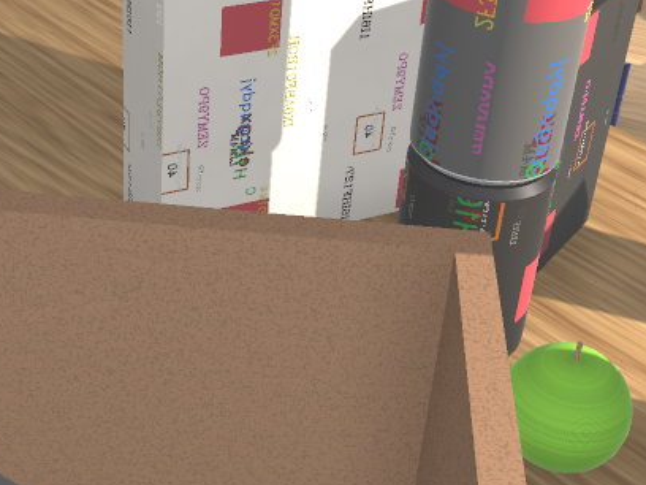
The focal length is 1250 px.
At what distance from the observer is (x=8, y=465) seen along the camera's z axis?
1.658 ft

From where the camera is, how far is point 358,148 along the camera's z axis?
728 mm

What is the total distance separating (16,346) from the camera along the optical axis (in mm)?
470

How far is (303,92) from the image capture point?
0.686 m

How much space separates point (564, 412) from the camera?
56.1cm

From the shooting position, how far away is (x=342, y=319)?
45.8cm

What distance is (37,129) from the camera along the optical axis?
32.28 inches

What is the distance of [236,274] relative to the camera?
0.448m
